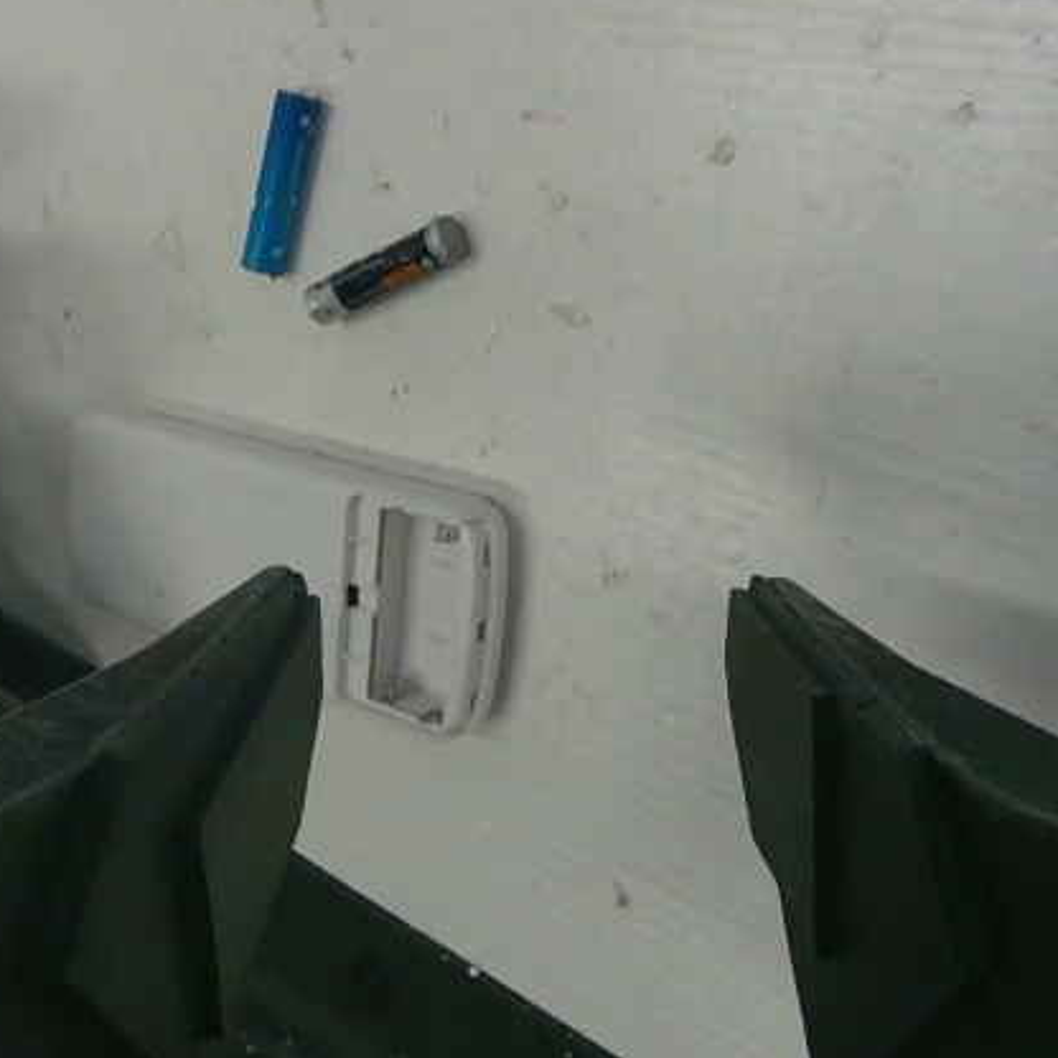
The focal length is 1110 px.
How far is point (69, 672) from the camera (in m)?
0.320
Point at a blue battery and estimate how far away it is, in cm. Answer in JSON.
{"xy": [293, 125], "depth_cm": 25.2}
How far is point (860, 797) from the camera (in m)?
0.092
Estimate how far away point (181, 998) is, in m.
0.093
